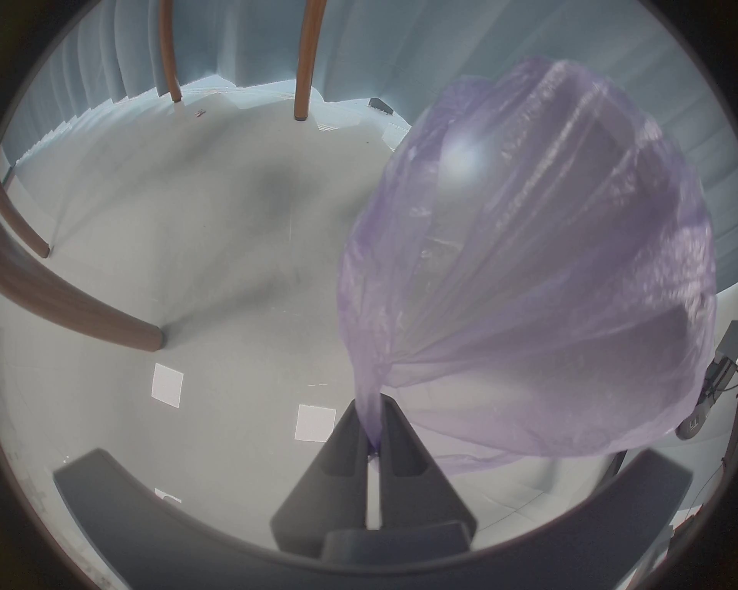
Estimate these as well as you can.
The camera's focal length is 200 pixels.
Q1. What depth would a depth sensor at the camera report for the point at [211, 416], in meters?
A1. About 0.157 meters.

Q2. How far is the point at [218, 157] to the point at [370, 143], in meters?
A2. About 0.274 meters.

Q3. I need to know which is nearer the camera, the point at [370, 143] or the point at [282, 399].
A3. The point at [282, 399].

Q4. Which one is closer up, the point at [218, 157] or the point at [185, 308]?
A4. The point at [185, 308].

